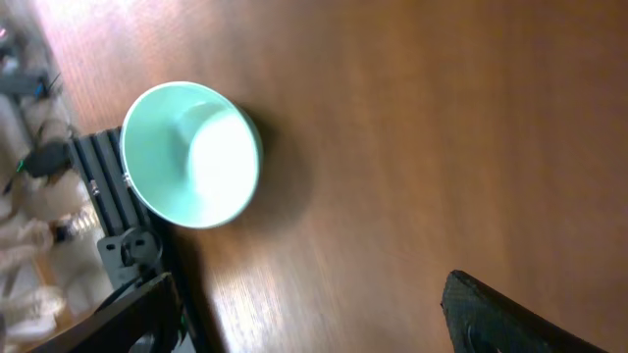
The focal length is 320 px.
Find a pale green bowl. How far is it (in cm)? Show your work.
Location: (190, 143)
Edges: (152, 210), (226, 99)
Span in pixels = sqrt((226 - 152)**2 + (210 - 99)**2) = 133 px
Actual span ~ 12.0 cm
Distance = focal length * actual span / span in pixels = 320 * 12.0 / 133 = 28.9 cm
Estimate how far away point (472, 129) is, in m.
0.261
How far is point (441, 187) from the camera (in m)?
0.276
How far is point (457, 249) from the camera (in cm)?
28.6
